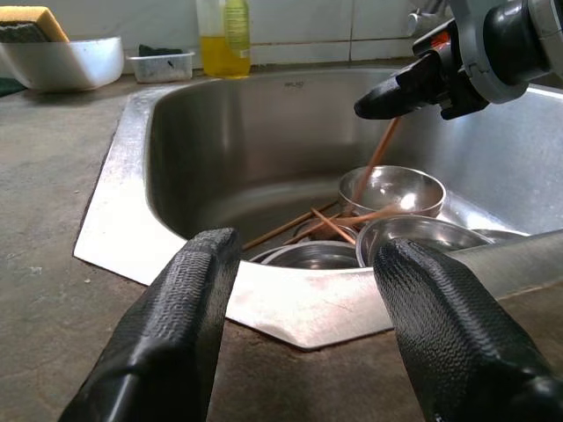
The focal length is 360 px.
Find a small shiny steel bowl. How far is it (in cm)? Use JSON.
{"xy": [417, 193], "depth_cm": 52.7}
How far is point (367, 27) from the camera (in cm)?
60.3
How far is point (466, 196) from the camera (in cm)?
52.4
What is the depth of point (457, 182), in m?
0.532
